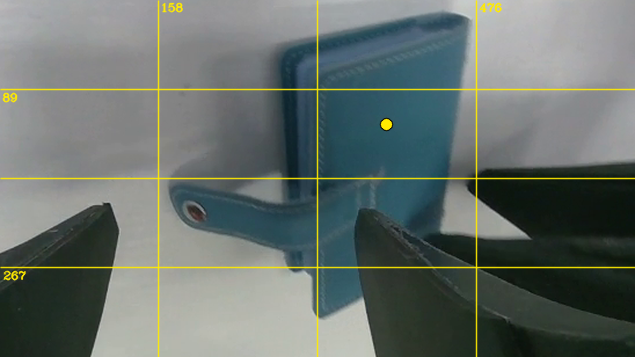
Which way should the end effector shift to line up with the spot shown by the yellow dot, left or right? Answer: right
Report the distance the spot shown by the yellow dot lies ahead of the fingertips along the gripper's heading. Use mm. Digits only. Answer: 38
